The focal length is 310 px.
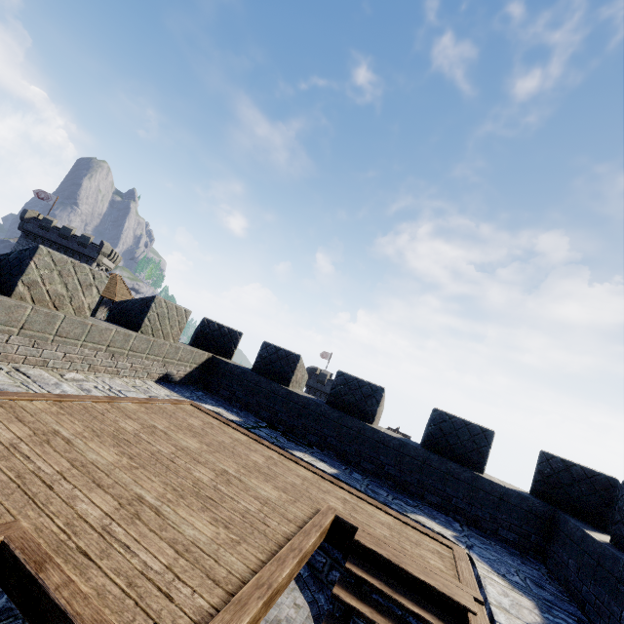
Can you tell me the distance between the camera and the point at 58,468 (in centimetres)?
305

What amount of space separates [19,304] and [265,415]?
5.75 metres

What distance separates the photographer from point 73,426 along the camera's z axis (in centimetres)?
398

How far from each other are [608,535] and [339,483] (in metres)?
4.72

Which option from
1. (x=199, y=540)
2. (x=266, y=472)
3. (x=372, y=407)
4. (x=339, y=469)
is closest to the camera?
(x=199, y=540)

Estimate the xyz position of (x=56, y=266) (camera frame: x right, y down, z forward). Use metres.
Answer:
(-4.55, -0.81, 5.54)

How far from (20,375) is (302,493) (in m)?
4.78

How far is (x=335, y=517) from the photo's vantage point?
4.29 meters

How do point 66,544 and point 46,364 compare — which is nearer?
point 66,544

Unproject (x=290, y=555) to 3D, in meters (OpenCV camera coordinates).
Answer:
(-0.21, 2.33, 2.99)

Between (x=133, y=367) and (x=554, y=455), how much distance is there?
957cm

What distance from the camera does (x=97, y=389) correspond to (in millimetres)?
5691

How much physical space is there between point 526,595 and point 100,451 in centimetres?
596

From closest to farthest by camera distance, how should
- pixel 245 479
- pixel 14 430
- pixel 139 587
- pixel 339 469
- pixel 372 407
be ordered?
pixel 139 587 < pixel 14 430 < pixel 245 479 < pixel 339 469 < pixel 372 407

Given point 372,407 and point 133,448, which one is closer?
point 133,448

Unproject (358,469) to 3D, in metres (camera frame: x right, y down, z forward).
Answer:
(1.09, 3.71, 7.36)

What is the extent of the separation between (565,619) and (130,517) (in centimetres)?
560

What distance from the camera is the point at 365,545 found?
380cm

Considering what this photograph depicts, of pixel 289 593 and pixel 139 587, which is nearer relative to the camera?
pixel 139 587

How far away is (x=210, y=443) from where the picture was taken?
5293mm

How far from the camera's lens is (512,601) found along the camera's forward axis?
4.03m

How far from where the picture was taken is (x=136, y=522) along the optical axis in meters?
2.75

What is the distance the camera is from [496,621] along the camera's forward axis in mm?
3432
